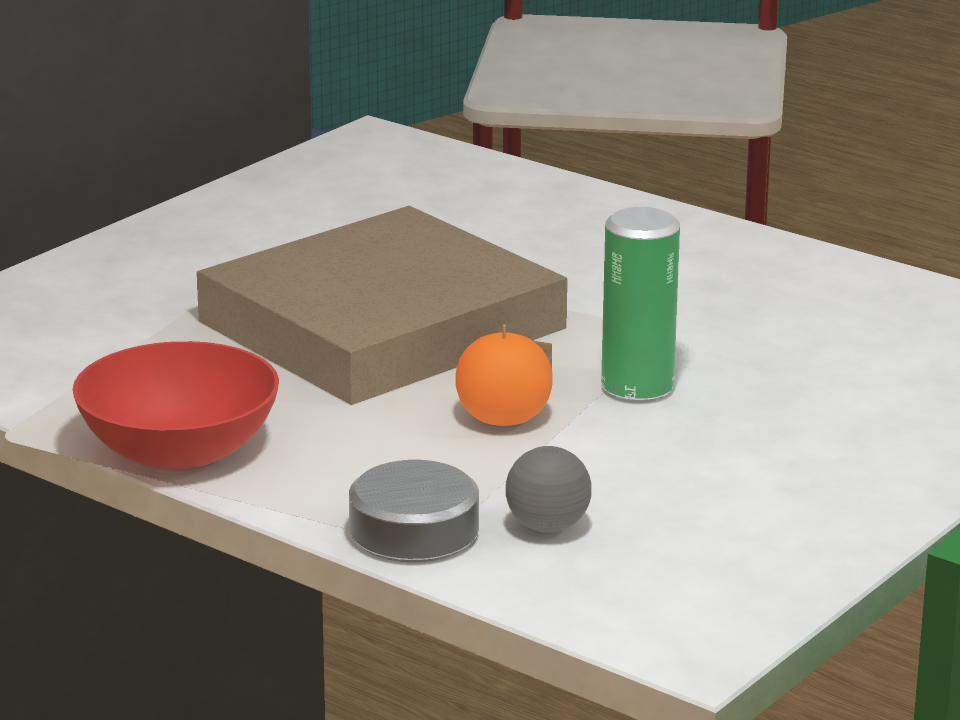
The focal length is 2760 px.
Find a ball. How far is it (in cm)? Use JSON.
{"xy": [548, 489], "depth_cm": 178.4}
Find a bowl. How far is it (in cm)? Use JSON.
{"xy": [176, 401], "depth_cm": 196.3}
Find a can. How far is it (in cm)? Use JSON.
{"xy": [414, 510], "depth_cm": 177.1}
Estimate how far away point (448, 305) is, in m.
2.043
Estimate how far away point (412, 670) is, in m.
3.333
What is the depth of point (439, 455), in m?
1.918
